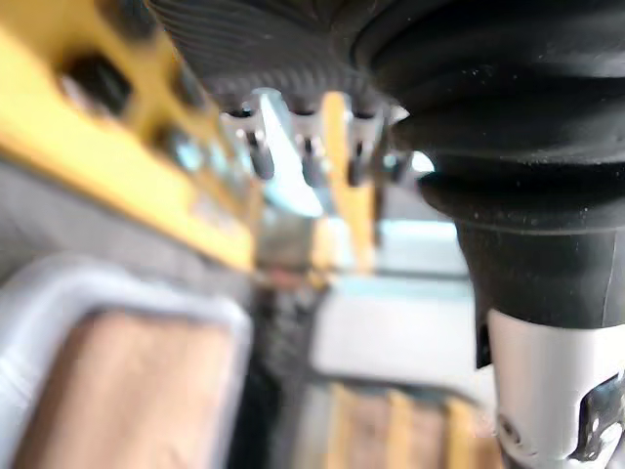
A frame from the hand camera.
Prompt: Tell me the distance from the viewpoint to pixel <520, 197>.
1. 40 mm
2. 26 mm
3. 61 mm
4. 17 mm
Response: 3

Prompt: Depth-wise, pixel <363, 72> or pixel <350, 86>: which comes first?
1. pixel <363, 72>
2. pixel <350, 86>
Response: 1

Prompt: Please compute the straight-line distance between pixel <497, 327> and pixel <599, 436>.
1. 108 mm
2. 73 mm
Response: 2

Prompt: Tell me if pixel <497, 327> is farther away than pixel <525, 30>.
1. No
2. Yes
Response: 2

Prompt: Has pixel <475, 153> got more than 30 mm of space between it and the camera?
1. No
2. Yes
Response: 2

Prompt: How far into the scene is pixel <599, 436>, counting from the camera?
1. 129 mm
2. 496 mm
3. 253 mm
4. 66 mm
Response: 1

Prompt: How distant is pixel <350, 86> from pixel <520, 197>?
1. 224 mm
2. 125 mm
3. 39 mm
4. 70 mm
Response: 4

